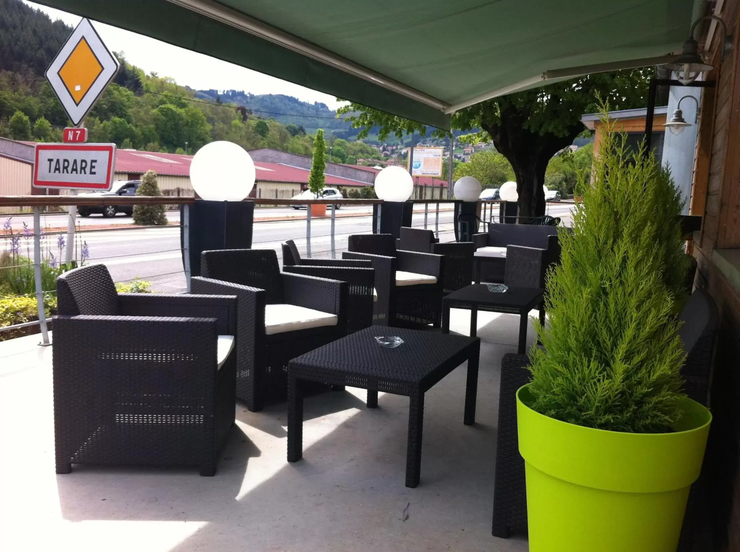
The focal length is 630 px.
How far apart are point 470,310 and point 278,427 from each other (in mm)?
3178

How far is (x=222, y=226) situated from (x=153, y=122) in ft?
225

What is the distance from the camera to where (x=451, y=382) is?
389cm

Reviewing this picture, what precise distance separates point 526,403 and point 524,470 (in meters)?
0.43

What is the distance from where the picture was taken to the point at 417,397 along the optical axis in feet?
7.99

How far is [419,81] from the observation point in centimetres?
477

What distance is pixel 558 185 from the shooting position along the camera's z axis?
74625 mm

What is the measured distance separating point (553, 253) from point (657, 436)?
14.8 feet

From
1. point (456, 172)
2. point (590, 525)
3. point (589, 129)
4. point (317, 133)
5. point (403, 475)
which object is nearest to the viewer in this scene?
point (590, 525)

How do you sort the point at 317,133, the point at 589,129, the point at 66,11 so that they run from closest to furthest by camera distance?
the point at 66,11 → the point at 589,129 → the point at 317,133

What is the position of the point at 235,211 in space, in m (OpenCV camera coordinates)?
(-0.95, -0.46, 4.50)

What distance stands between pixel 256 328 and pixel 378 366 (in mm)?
825

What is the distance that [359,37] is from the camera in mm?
3430

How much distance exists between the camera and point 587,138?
17.3 metres

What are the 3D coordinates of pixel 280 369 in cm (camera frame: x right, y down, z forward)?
(-48, 50, 336)

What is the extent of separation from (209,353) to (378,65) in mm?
2419

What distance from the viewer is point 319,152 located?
46.9 m

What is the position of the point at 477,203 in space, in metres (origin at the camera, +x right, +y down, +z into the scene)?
(1.69, -1.14, 9.97)

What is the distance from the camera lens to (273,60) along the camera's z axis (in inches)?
125

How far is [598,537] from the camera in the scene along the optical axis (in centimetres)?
150

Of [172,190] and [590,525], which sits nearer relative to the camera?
[590,525]

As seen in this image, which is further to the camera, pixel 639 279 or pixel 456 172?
pixel 456 172

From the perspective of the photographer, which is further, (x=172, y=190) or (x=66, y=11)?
(x=172, y=190)
